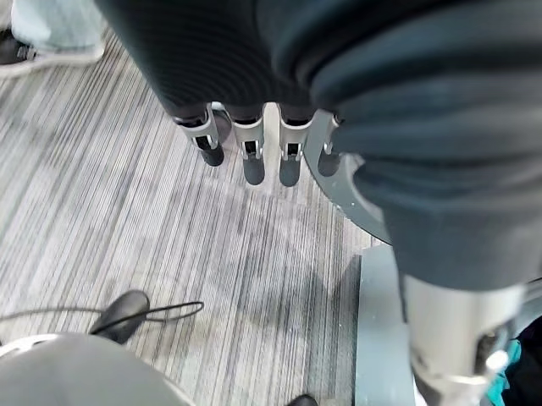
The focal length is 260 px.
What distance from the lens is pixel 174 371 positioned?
48.1cm

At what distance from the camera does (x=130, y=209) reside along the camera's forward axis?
52.6cm

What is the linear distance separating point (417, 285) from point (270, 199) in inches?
23.06

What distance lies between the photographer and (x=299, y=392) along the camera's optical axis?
22.03 inches

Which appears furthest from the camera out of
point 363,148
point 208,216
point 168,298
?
point 208,216

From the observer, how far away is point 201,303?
20.78 inches

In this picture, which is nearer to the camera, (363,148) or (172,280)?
(363,148)

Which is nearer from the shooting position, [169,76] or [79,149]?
[169,76]

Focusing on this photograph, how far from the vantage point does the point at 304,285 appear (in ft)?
2.057

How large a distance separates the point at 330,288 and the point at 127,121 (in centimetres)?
60.3

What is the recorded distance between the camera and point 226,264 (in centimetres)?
56.8

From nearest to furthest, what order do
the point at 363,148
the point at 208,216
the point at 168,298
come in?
the point at 363,148, the point at 168,298, the point at 208,216

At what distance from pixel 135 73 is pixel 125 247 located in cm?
41.6

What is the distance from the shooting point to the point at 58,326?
438 millimetres

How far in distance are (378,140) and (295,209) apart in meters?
0.615

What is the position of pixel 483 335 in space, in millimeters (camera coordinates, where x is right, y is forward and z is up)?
(59, 75, -33)

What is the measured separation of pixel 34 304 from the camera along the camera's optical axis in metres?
0.434

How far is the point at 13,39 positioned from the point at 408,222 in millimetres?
833

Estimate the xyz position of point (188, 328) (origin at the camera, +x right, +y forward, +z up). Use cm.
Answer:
(-16.7, 50.8, -20.9)

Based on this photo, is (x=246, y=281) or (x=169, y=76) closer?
(x=169, y=76)

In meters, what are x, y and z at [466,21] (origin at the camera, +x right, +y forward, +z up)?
(0.031, 0.043, 0.032)

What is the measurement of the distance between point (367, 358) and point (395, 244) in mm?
578

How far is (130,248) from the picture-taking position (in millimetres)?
506
